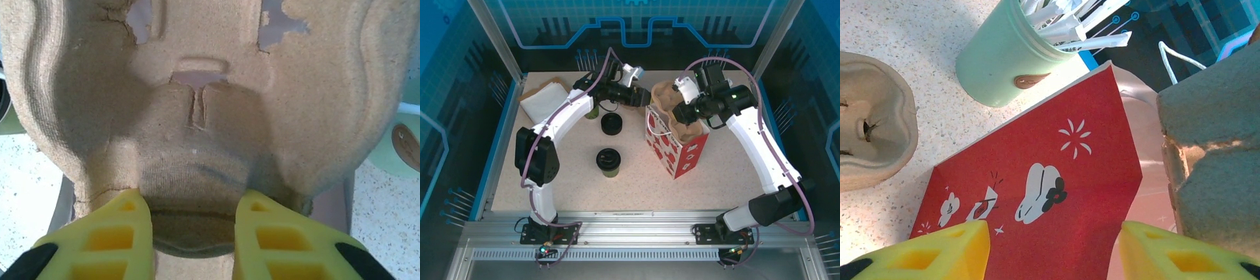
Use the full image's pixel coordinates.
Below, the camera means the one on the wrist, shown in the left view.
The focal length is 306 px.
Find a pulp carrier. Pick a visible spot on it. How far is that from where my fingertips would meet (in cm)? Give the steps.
Where the fingertips would meet: at (194, 209), depth ≈ 9.3 cm
Pulp carrier: at (205, 24), depth ≈ 11.5 cm
Forward = object depth - fingertip depth = 11.5 - 9.3 = 2.2 cm
Right of the fingertips ≈ 0.4 cm
Down from the fingertips ≈ -6.2 cm
Distance = √(forward² + right² + down²) = √(2.2² + 0.4² + (-6.2)²) = 6.6 cm
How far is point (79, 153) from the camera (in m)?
0.087
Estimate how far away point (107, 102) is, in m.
0.099
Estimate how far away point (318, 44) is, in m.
0.091
